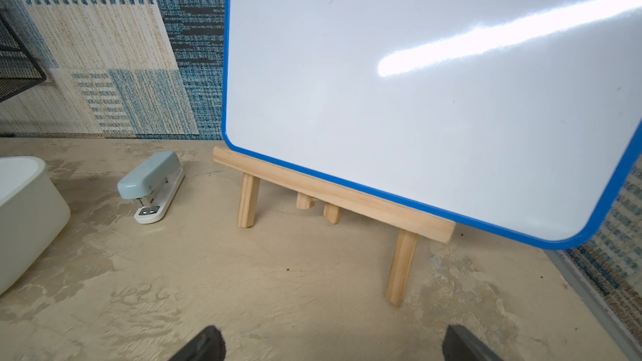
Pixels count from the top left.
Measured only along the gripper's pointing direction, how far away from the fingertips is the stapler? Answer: ~191 mm
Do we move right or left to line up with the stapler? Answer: left
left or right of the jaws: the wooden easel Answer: right
